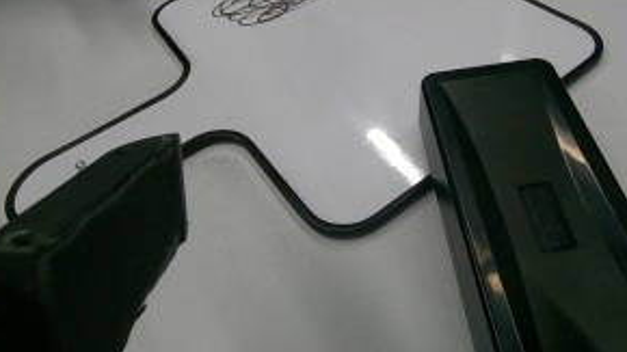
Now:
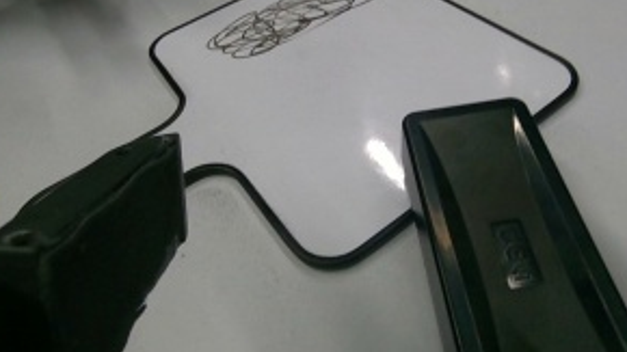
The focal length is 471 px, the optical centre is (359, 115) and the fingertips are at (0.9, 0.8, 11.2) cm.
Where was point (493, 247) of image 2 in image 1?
[522, 210]
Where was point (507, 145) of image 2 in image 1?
[534, 107]
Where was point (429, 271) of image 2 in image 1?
[451, 237]
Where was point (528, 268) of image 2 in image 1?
[561, 233]
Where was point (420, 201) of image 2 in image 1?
[442, 165]
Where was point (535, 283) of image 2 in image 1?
[568, 248]
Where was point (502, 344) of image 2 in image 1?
[534, 309]
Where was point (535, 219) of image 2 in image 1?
[566, 182]
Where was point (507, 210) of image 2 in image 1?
[535, 173]
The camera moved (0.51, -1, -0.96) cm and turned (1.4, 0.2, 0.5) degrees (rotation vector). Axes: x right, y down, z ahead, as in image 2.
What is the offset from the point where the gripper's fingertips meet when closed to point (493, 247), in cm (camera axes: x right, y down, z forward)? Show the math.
In image 1: (522, 210)
Lens distortion: small
With the camera's turn undone = (522, 210) rotated by (-1.4, -0.2, -0.5) degrees = (522, 220)
Disparity in x = 522 - 493 = 29 px
Pixels from centre = 522 - 359 = 163 px
Depth = (focal length * move right - pixels from centre * move ahead) / disparity = (471 * 0.51 - 163 * (-0.96)) / 29 = (240.21 - (-156.48)) / 29 = 396.69 / 29 = 13.7 cm
Right of the camera = (x - centre x) * depth / focal length = (493 - 359) * 13.7 / 471 = 3.9 cm
Down from the camera = (y - centre y) * depth / focal length = (247 - 115) * 13.7 / 471 = 3.8 cm
From the fingertips = (right, down, depth) - fingertips = (3.9, 3.8, 13.7) - (0.9, 0.8, 11.2) = (3.0, 3.0, 2.5) cm
Is that point where the fingertips would close? no
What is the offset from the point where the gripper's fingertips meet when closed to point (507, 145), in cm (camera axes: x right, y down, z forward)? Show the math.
In image 1: (534, 107)
Lens distortion: small
With the camera's turn undone = (534, 107) rotated by (-1.4, -0.2, -0.5) degrees = (532, 117)
Disparity in y = 117 - 145 = -28 px
Pixels from centre = 117 - 115 = 2 px
Depth = (focal length * move down - pixels from centre * move ahead) / disparity = (471 * (-1) - 2 * (-0.96)) / (-28) = (-471 - (-1.92)) / (-28) = -469.08 / (-28) = 16.8 cm
Right of the camera = (x - centre x) * depth / focal length = (507 - 359) * 16.8 / 471 = 5.3 cm
Down from the camera = (y - centre y) * depth / focal length = (145 - 115) * 16.8 / 471 = 1.1 cm
From the fingertips = (right, down, depth) - fingertips = (5.3, 1.1, 16.8) - (0.9, 0.8, 11.2) = (4.4, 0.3, 5.6) cm
Is that point where the fingertips would close? no
